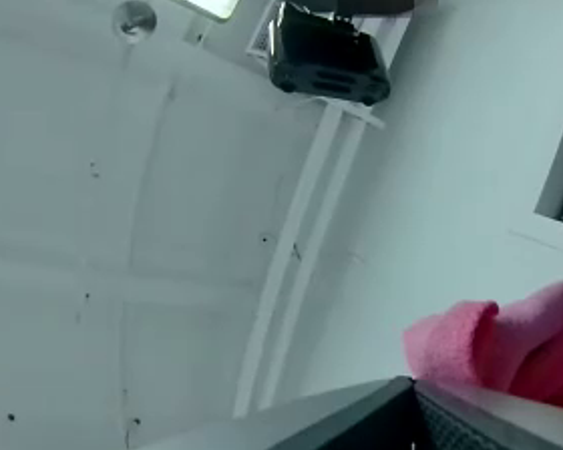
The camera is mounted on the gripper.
What distance separates the point at x=395, y=75 from the camera (feet)? Round it. Leave out the unit. 6
What distance separates the point at x=238, y=310 from the camera (feet)? Round it. Leave out the unit. 8
What distance separates the point at x=240, y=242 from the camera (feet)? Round it. Leave out the unit. 8
What distance separates the point at x=391, y=374 from the camera (feet)? Round it. Leave out the unit. 5
What distance separates the point at x=177, y=290 from the camera (feet)? Round it. Leave out the unit. 7
What distance separates the point at x=131, y=310 from the camera (feet)? Round it. Leave out the unit. 7
Distance of the point at x=131, y=310 relative to the point at x=391, y=374 (feet)? Round it. Leave out the unit. 6
